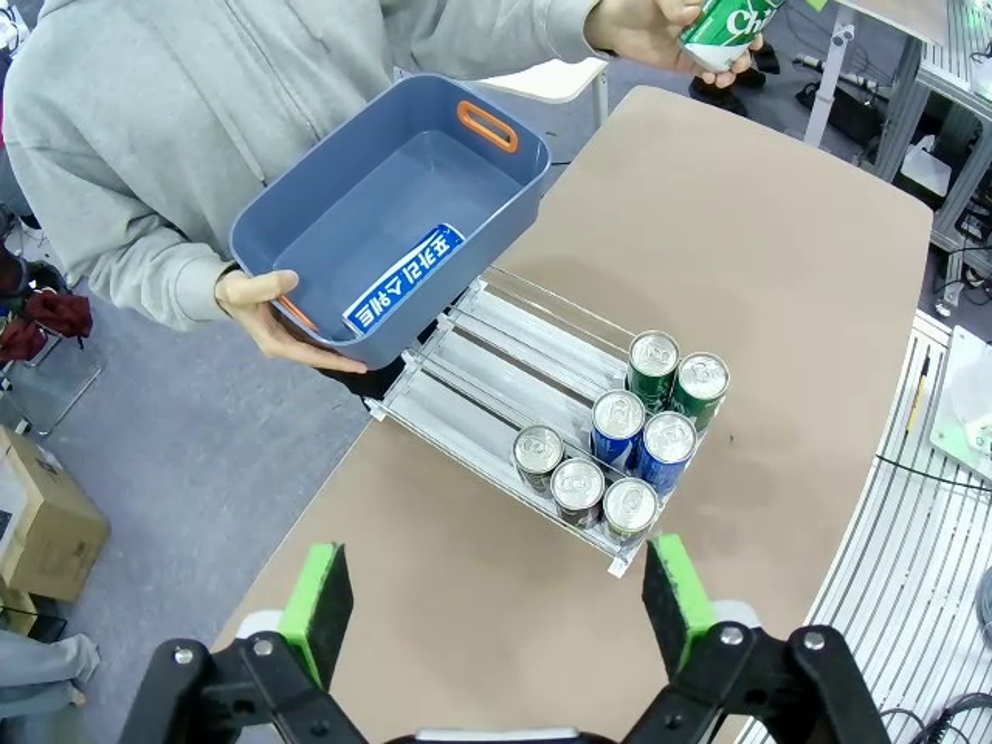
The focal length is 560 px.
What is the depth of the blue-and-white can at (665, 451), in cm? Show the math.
Actual span ~ 4.9 cm
Edge pixels: (642, 440), (688, 463)
Span in pixels = sqrt((688 - 642)**2 + (463 - 440)**2) = 51 px
Depth = focal length * actual span / span in pixels = 560 * 4.9 / 51 = 53.8 cm
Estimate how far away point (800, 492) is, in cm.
59.4
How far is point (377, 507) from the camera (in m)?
0.674
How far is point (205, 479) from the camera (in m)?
1.730
